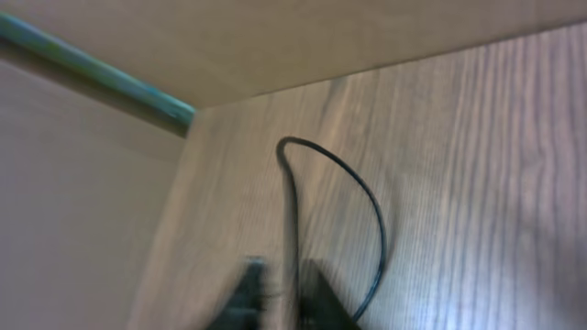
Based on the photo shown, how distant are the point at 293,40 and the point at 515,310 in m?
0.332

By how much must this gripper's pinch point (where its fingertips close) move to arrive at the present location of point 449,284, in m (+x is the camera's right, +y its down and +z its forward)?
(0.131, 0.065, 0.149)

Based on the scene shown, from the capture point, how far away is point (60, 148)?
1.608 ft

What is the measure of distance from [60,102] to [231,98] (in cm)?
28.0

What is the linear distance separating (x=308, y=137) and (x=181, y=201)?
319 mm

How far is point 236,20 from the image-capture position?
34.8 cm

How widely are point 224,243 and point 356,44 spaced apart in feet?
1.093

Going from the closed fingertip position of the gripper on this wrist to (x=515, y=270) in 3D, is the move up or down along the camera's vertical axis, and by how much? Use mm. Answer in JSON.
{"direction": "down", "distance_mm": 45}

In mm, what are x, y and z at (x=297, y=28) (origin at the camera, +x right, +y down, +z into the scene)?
(7, -153, 337)

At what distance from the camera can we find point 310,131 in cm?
41.0

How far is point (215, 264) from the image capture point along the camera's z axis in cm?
45.1

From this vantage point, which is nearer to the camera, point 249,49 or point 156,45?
point 249,49

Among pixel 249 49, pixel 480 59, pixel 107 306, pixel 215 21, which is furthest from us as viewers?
pixel 107 306

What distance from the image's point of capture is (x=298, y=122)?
43.4cm

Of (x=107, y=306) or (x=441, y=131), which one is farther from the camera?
(x=107, y=306)

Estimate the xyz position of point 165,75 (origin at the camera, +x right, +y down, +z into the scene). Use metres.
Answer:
(-0.223, -0.157, 0.527)

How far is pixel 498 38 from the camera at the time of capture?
0.279 metres

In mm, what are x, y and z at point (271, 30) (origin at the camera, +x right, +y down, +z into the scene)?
(-22, -156, 348)

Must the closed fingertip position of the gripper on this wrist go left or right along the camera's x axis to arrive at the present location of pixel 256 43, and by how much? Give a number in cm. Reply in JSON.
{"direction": "left", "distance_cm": 4.4}

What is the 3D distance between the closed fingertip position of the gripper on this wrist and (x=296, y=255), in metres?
0.273

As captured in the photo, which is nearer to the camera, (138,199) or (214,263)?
(214,263)

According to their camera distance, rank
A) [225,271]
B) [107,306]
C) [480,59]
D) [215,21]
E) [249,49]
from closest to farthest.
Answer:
[480,59] → [215,21] → [249,49] → [225,271] → [107,306]

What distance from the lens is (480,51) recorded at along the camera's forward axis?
0.290 m

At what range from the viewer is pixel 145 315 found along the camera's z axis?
53.8 cm

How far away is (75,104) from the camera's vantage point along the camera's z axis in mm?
505

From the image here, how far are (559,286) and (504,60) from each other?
0.194 m

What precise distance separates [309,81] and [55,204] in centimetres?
46.0
